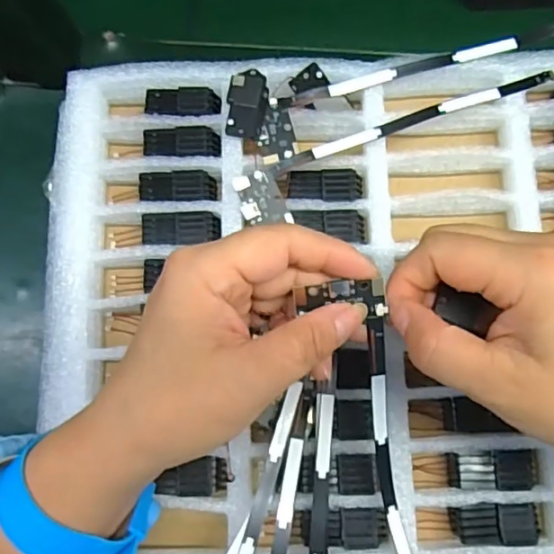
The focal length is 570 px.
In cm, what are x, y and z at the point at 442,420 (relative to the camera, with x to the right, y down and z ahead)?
(8.7, 7.5, 30.2)

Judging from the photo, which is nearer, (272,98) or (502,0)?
(272,98)

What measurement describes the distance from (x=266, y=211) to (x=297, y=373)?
116 millimetres

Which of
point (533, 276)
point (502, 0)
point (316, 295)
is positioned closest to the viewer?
point (533, 276)

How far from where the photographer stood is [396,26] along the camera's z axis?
439 mm

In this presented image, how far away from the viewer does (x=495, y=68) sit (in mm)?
313

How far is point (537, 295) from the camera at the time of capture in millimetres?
191

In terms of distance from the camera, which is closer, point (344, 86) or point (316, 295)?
point (316, 295)

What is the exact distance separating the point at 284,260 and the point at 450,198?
13.7cm

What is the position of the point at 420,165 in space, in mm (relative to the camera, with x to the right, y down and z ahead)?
(79, -61, 312)

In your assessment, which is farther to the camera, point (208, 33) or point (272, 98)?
point (208, 33)

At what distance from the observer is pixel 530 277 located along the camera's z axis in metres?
0.191

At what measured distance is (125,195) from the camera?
329 millimetres

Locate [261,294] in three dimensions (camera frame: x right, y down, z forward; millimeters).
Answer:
(-6, 7, 225)

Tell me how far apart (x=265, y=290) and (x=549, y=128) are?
206 millimetres

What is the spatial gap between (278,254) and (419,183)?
151 millimetres

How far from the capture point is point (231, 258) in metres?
0.200

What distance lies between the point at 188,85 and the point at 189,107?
1.4 cm

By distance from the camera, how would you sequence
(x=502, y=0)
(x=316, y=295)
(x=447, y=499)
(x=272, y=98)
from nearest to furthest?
(x=316, y=295), (x=447, y=499), (x=272, y=98), (x=502, y=0)

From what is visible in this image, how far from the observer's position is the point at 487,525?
277 millimetres

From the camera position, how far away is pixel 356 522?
276mm

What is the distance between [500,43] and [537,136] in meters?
0.057

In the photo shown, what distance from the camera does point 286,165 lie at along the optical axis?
0.298 meters
